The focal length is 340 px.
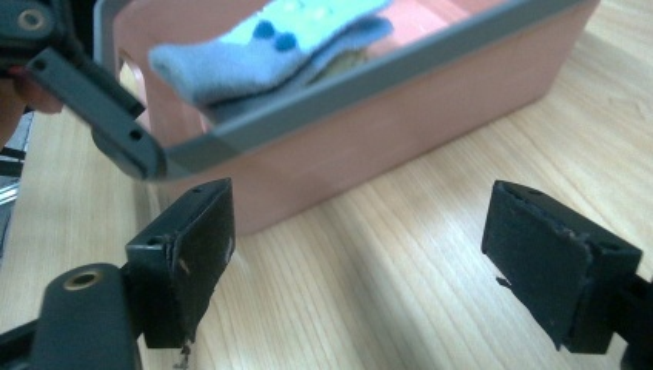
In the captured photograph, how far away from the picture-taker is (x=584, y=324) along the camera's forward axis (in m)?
0.06

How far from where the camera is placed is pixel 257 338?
16.8cm

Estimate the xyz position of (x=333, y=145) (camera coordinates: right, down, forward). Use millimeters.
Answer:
(4, -19, 163)

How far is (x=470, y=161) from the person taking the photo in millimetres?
202

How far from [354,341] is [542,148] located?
0.15 m

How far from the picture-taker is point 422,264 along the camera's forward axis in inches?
6.80

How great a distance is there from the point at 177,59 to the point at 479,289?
187 millimetres

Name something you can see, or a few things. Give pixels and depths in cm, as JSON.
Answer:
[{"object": "cloth", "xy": [270, 47], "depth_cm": 17.8}]

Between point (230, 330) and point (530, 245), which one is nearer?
point (530, 245)

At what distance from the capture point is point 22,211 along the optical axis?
247 millimetres

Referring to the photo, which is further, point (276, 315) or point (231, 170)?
point (276, 315)

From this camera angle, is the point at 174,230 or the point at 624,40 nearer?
the point at 174,230

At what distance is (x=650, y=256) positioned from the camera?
0.15 metres

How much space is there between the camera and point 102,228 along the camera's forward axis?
0.23m

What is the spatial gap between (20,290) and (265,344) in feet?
0.55

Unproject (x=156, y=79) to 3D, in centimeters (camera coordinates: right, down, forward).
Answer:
(-12.5, -7.8, 24.6)

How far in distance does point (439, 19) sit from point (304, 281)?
0.24 meters

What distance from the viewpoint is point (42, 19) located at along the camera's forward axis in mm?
85
